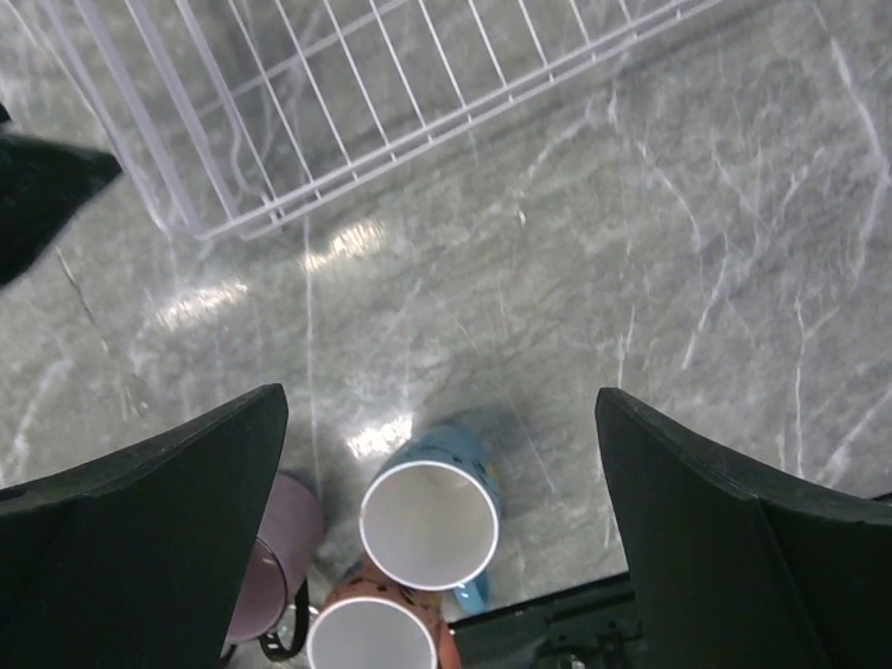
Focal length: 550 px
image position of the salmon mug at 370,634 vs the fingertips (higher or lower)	Lower
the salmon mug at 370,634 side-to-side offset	5.3 cm left
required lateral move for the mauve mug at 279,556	Left
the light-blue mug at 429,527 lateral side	Left
